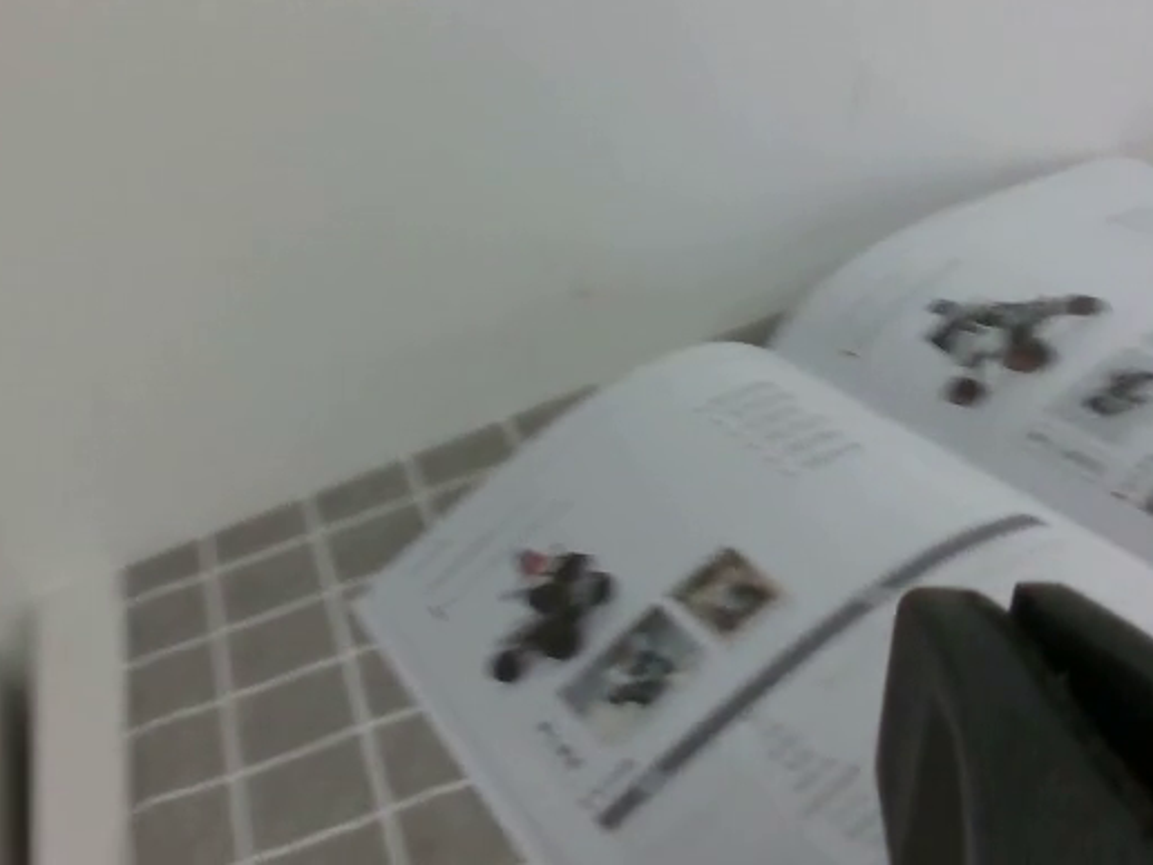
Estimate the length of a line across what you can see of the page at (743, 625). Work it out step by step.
Real span ~ 20.0 cm
Edges: (497, 805), (963, 465)
Apparent span = sqrt((963 - 497)**2 + (805 - 465)**2) = 577 px
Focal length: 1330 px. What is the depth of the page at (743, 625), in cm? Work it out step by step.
Distance from the camera = focal length * real span / apparent span = 1330 * 20.0 / 577 = 46.1 cm
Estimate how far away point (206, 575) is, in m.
0.579
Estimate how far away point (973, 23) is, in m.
0.586
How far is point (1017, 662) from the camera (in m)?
0.096
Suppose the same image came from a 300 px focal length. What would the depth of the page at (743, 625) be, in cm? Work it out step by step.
Distance from the camera = focal length * real span / apparent span = 300 * 20.0 / 577 = 10.4 cm
